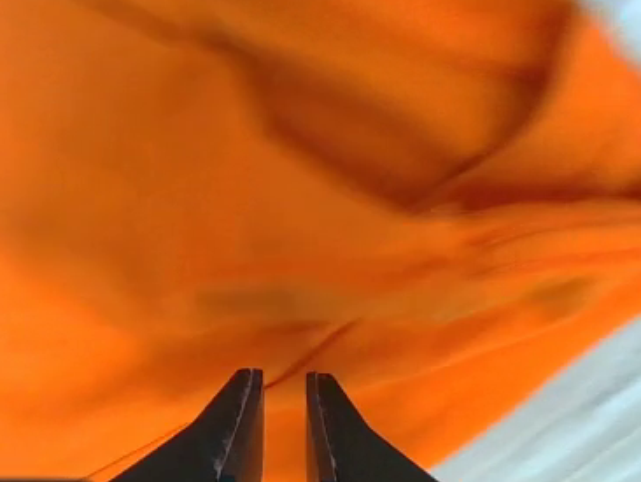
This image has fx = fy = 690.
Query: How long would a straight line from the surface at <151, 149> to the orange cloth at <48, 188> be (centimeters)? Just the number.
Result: 2.9
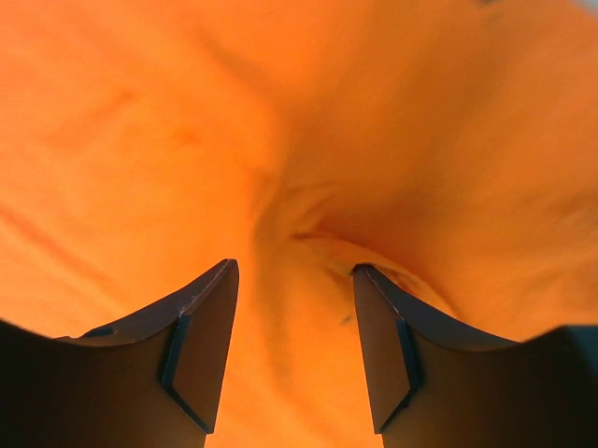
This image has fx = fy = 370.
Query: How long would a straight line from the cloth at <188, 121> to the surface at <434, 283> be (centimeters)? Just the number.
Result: 12.8
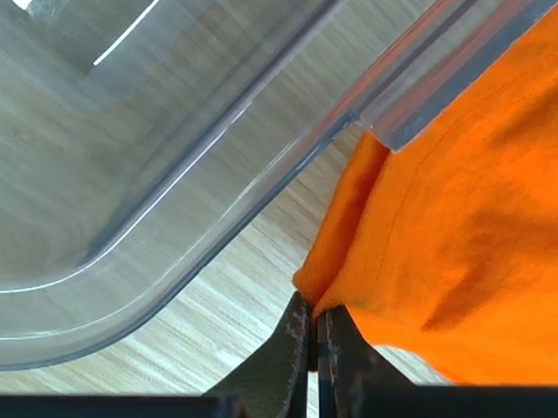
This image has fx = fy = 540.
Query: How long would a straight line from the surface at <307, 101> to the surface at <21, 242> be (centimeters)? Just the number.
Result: 10.7
